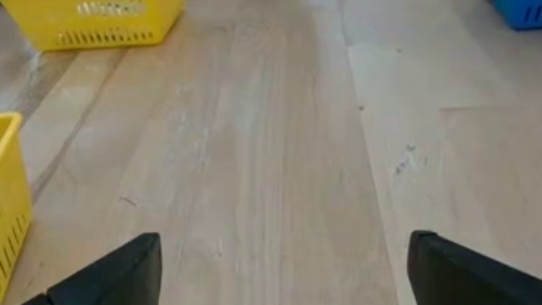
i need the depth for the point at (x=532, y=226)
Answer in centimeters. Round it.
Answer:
The depth is 22 centimeters.
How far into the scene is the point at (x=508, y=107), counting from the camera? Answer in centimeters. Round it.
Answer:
Depth: 29 centimeters.
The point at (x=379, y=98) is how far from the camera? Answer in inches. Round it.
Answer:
Around 12 inches.
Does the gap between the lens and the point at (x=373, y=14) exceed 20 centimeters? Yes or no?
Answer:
yes
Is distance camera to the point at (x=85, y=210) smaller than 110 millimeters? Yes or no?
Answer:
no
